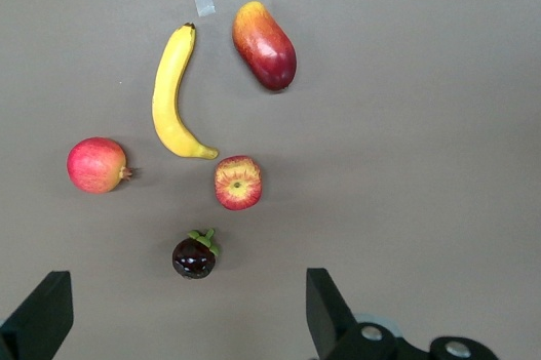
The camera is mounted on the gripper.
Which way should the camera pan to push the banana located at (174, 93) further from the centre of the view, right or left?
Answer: right
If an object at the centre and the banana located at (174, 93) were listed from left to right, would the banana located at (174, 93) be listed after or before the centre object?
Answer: before
